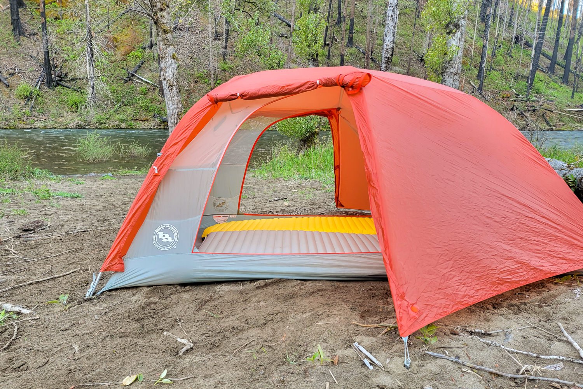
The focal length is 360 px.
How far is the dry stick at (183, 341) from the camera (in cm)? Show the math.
Edges: (165, 331), (181, 355)
Physical size ≈ 17.4 cm
Size in the image = sqrt((181 - 165)^2 + (355 - 331)^2) = 29 px
Distance = focal length * physical size / size in the image = 360 * 17.4 / 29 = 216.0 cm
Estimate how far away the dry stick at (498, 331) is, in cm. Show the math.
Edges: (465, 330), (529, 327)
Physical size ≈ 38.6 cm
Size in the image = sqrt((529 - 465)^2 + (330 - 327)^2) = 64 px
Distance = focal length * physical size / size in the image = 360 * 38.6 / 64 = 217.1 cm
